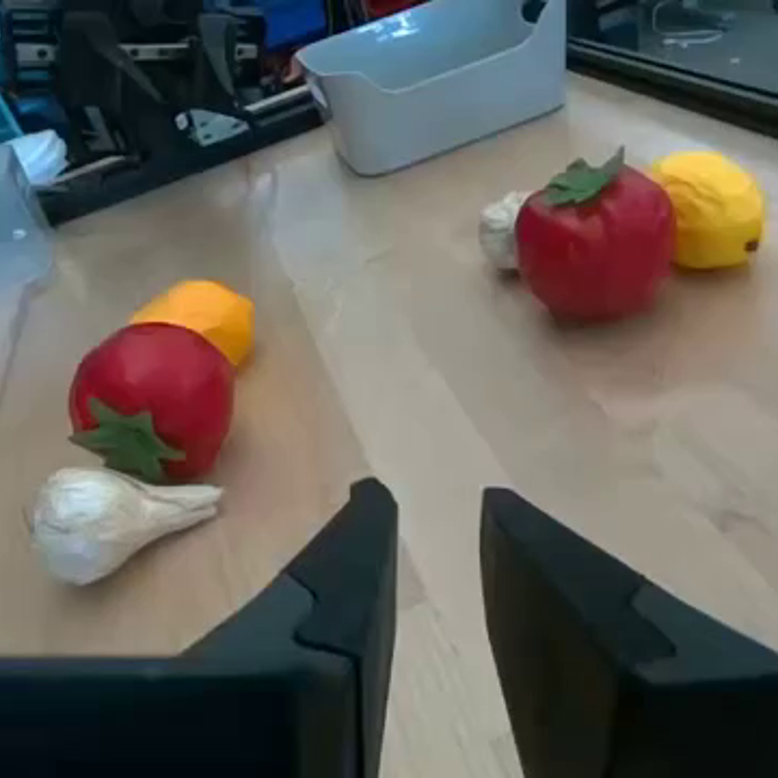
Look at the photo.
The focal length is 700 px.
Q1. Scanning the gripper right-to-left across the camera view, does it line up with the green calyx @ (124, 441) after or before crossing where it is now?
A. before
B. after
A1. B

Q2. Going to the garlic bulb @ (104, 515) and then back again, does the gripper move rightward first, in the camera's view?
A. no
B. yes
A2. A

